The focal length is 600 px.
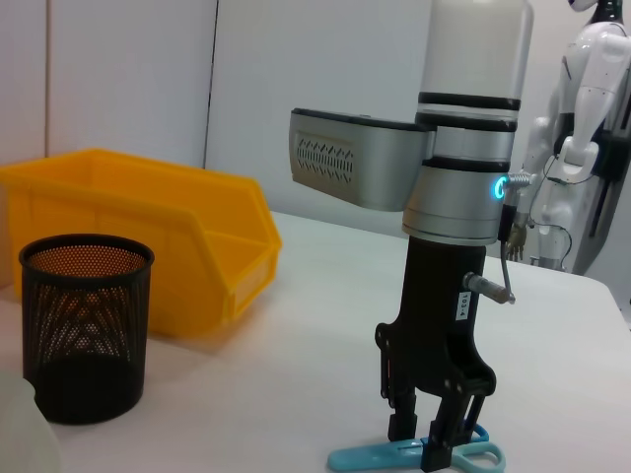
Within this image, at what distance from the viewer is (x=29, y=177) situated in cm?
49.3

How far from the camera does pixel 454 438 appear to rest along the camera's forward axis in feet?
1.153

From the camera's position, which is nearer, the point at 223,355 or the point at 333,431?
the point at 333,431

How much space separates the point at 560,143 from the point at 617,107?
0.193m

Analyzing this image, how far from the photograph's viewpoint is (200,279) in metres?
0.483

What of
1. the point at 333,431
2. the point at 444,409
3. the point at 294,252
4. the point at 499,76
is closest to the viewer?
the point at 499,76

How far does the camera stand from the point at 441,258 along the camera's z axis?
334 mm

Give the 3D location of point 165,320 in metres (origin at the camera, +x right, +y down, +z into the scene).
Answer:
(-0.122, 0.070, 0.509)

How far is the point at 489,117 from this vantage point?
31.1 cm

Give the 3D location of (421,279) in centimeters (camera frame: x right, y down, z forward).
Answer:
(6.4, 2.3, 34.4)

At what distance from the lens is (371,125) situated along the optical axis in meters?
0.300

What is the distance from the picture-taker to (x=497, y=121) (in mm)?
312

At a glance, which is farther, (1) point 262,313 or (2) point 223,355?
(1) point 262,313

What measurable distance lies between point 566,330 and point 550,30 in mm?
2137

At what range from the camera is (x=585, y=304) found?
2.394 feet

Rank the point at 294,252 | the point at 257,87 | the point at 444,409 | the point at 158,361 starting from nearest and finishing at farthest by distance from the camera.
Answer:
the point at 444,409 < the point at 158,361 < the point at 294,252 < the point at 257,87

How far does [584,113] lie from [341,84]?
3.892ft

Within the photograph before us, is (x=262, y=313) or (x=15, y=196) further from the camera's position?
(x=262, y=313)

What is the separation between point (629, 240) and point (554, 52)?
2.937ft

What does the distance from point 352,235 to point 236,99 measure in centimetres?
28.1

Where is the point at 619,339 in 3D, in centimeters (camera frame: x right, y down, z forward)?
(32.9, 10.7, 64.3)

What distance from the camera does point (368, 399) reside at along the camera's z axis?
46.9 cm

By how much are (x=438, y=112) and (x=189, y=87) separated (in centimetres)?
61.2
